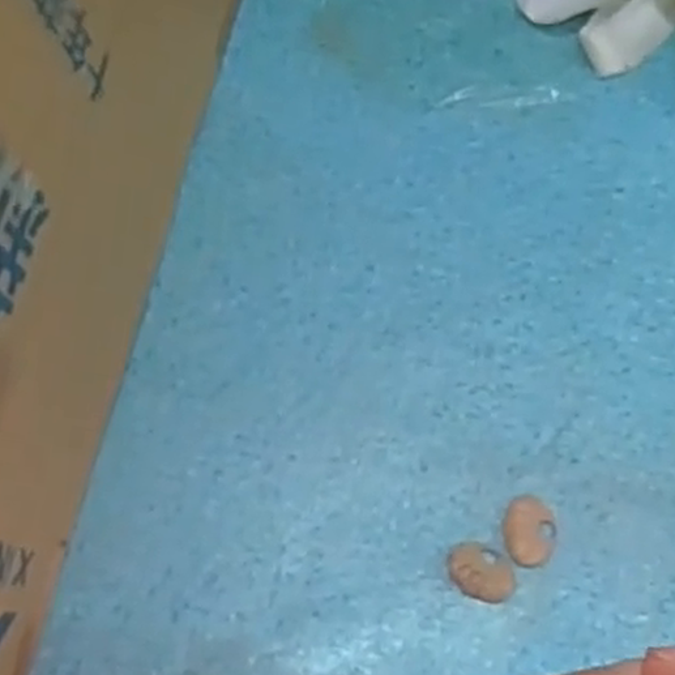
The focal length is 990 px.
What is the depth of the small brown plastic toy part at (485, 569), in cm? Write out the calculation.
Edge pixels: (447, 572), (514, 572)
True size: about 2.4 cm
Size in pixels = 514 - 447 = 67 px
Distance = focal length * true size / size in pixels = 990 * 2.4 / 67 = 35.5 cm
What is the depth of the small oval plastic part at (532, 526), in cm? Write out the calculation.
Edge pixels: (528, 494), (528, 567)
True size: about 2.7 cm
Size in pixels = 567 - 494 = 73 px
Distance = focal length * true size / size in pixels = 990 * 2.7 / 73 = 36.6 cm
